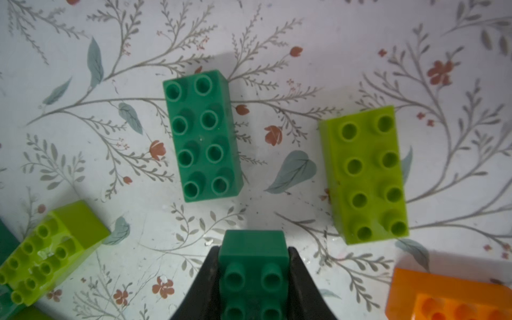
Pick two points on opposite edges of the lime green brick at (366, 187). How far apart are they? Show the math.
Physical span ≈ 6.2 cm
Edges: (356, 113), (374, 241)
Apparent span = √((374 − 356)² + (241 − 113)²) = 129 px
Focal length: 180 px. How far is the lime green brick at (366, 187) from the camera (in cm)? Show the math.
Depth = focal length × physical span ÷ apparent span = 180 × 6.2 ÷ 129 = 8.7 cm
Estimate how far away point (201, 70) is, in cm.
11.2
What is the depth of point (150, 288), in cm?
13.3
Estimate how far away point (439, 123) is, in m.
0.10
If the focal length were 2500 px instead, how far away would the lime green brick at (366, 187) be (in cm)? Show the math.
Depth = focal length × physical span ÷ apparent span = 2500 × 6.2 ÷ 129 = 120.2 cm
